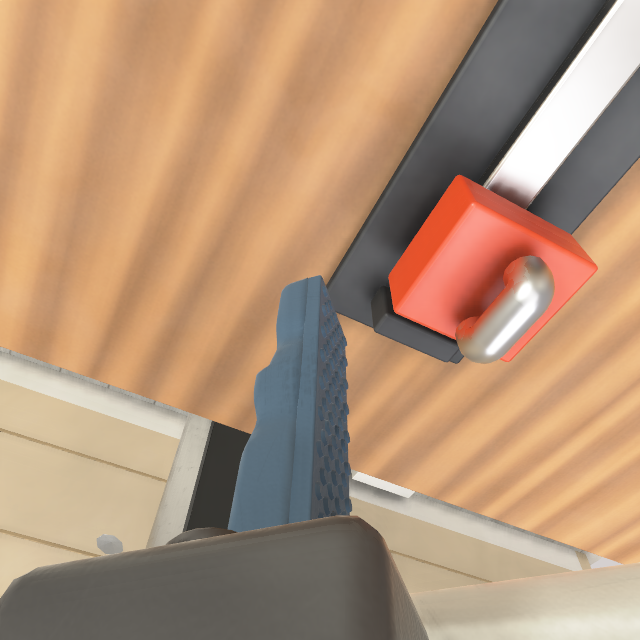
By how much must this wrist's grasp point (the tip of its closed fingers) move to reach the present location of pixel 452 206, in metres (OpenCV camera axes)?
(0.046, -0.040, 0.059)

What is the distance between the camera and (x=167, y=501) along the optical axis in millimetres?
723

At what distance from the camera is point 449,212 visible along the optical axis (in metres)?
0.196

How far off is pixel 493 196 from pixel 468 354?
64 mm

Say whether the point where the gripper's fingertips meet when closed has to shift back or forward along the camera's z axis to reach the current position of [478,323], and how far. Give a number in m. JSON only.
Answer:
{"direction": "forward", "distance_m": 0.052}

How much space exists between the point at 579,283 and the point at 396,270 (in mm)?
73

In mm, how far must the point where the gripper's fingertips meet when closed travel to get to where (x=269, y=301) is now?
145

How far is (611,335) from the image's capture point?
286 millimetres

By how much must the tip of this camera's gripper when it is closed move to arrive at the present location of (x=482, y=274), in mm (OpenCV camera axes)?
(59, -14, 61)

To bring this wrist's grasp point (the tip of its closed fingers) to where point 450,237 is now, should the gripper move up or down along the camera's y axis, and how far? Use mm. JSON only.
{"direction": "up", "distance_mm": 27}

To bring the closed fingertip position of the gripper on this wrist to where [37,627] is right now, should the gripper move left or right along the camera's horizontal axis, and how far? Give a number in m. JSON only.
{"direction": "left", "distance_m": 0.024}

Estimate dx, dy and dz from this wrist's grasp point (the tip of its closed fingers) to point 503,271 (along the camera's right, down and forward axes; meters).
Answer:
(0.066, -0.015, 0.060)

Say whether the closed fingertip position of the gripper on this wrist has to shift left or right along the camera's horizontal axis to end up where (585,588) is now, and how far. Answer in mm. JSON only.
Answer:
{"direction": "right", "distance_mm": 20}

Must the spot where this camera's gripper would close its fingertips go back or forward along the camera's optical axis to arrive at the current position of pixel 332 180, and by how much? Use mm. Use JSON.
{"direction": "forward", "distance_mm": 101}

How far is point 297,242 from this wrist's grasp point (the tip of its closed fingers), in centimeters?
12.6

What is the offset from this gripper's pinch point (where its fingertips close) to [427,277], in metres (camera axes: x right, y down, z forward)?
(0.038, -0.013, 0.062)

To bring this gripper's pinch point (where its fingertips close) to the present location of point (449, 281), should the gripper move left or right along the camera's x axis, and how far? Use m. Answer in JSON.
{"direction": "right", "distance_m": 0.046}

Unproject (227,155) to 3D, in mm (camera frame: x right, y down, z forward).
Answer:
(-42, -75, 232)

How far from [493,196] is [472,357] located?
0.065 meters

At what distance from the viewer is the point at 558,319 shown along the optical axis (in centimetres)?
28.1
